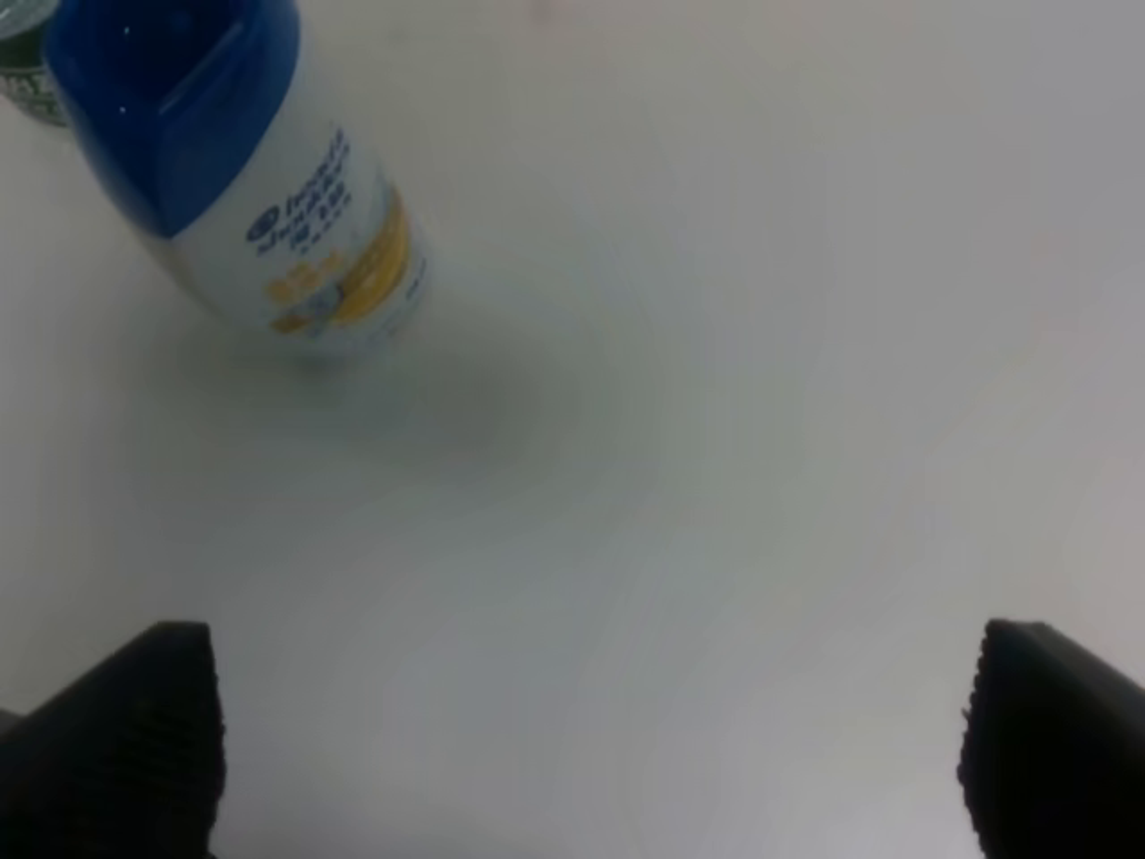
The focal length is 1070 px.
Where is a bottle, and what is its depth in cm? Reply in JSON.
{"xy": [217, 135], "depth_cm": 19.5}
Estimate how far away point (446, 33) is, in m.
0.366
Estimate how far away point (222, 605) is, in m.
0.332
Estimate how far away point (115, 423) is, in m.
0.345
